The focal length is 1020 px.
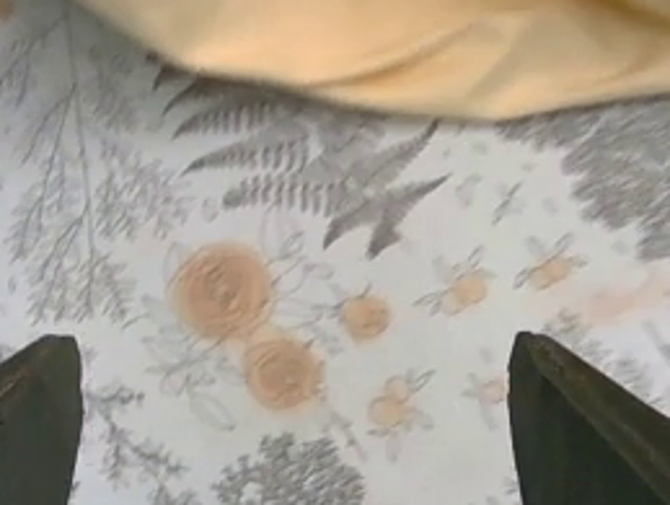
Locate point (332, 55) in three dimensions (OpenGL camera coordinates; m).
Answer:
(-0.001, 0.079, -0.407)

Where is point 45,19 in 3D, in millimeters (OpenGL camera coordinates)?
(-131, 105, -451)

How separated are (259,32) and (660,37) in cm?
17.4

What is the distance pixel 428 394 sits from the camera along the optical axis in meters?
0.39

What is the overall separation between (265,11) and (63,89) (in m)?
0.10

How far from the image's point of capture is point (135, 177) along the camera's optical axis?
1.388 ft

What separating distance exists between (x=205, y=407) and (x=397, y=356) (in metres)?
0.08

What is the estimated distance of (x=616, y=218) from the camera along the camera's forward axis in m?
0.42

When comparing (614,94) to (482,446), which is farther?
(614,94)

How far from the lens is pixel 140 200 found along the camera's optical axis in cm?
41.9

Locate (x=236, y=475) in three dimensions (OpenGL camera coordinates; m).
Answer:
(-0.037, -0.082, -0.378)

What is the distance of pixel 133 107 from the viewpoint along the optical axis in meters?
0.43

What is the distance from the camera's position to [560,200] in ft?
1.40

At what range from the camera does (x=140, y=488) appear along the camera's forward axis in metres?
0.38

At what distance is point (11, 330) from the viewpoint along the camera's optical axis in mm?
396

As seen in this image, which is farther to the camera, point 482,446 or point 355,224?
point 355,224

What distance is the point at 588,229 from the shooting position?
422mm

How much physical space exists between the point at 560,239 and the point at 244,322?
133 mm

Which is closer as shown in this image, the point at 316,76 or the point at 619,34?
the point at 316,76

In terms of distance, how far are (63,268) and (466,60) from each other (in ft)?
0.60

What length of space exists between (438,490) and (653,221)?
14.5 centimetres
